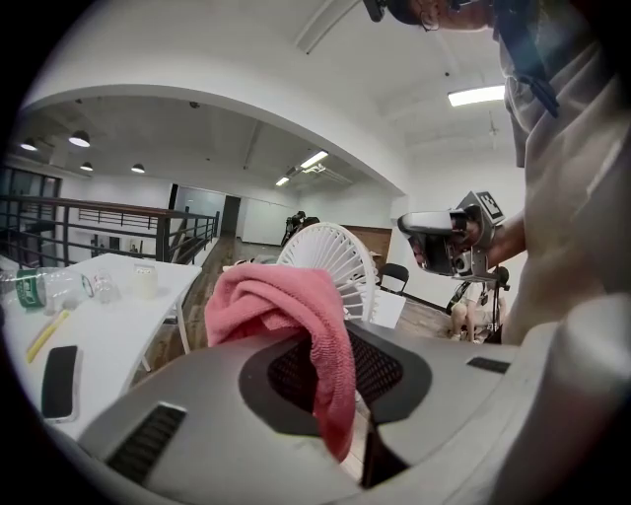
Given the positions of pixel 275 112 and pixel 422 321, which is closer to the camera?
pixel 275 112

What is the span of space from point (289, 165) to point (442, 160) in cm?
451.9

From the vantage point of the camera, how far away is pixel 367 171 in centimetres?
213.7

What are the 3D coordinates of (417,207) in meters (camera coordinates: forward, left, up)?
(2.624, -1.743, 0.734)

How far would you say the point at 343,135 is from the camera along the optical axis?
1647 millimetres

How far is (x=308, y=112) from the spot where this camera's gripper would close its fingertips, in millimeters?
1985

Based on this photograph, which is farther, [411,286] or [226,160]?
[226,160]

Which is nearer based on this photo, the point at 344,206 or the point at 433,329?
the point at 433,329

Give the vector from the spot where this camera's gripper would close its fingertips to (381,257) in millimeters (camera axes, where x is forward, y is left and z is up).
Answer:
(3318, -1237, -265)

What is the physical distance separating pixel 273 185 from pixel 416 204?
532.7cm

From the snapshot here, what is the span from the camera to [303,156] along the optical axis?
4.091 metres

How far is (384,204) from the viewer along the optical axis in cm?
338.7

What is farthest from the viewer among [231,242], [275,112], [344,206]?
[231,242]

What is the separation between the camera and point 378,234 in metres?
3.533

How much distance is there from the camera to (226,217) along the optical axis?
5.387m

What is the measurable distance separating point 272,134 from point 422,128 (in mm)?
3476

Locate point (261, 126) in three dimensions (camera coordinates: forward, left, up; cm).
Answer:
(285.5, 165.6, 289.8)

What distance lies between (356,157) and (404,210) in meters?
1.511

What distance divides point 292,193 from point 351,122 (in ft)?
15.668

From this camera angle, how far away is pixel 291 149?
3806 mm

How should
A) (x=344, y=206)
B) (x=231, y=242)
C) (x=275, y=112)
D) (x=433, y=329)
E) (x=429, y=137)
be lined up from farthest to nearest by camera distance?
(x=231, y=242) → (x=344, y=206) → (x=429, y=137) → (x=433, y=329) → (x=275, y=112)

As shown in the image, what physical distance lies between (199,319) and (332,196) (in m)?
4.713

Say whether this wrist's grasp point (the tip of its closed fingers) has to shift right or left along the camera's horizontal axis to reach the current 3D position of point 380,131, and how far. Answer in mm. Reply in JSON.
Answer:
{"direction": "right", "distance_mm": 833}

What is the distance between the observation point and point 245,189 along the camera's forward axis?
207.11 inches

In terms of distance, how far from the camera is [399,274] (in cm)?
175.3

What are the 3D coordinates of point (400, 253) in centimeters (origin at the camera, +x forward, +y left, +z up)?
(289.0, -148.5, -19.4)

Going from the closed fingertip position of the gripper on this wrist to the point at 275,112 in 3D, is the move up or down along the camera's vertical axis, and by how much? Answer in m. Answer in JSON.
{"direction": "up", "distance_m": 1.381}
